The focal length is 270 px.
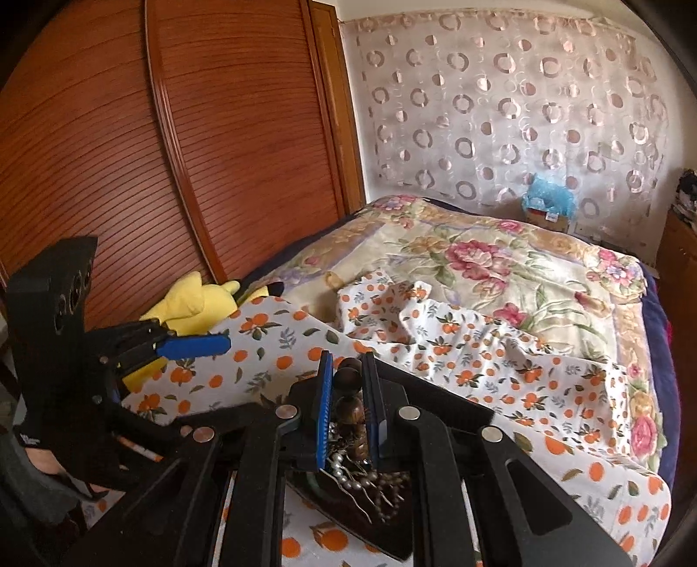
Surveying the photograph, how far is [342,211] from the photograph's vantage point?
4.287ft

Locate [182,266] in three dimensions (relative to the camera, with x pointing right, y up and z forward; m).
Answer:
(-0.552, 0.094, 0.777)

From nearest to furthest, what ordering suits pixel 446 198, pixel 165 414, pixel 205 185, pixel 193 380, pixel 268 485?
1. pixel 268 485
2. pixel 165 414
3. pixel 193 380
4. pixel 205 185
5. pixel 446 198

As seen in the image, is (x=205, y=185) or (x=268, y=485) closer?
(x=268, y=485)

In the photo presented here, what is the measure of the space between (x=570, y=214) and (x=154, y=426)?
1923 mm

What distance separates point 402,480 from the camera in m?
0.169

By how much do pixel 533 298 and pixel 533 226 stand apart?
509 millimetres

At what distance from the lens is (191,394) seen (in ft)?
0.936

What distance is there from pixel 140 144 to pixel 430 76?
5.714 ft

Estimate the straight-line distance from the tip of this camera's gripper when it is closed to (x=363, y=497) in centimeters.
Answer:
12.8

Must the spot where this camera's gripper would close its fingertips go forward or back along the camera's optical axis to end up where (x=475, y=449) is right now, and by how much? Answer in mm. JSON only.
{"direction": "back", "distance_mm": 65}

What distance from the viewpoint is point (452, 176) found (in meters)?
1.702

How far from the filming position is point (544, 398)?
0.413 m

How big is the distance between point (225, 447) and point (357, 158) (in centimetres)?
228.6

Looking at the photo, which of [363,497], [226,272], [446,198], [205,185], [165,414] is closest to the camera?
[363,497]

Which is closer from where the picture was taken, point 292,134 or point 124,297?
point 124,297

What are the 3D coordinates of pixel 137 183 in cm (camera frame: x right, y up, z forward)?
(-62.1, 32.8, 56.6)

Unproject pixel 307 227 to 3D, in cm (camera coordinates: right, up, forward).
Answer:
(-17.5, 29.6, 115.5)

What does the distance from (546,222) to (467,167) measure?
0.676m

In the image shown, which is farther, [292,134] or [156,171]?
[292,134]

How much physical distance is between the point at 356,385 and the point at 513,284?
2.719 ft

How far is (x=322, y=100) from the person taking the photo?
948 mm

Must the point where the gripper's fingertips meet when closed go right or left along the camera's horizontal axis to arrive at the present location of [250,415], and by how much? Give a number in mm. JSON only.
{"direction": "left", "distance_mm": 51}

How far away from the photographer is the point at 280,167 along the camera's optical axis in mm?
942

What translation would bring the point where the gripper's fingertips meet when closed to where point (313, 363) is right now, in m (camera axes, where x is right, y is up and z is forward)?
(-0.039, -0.043, 0.172)

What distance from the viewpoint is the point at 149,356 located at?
0.154m

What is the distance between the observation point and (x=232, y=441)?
6.9 cm
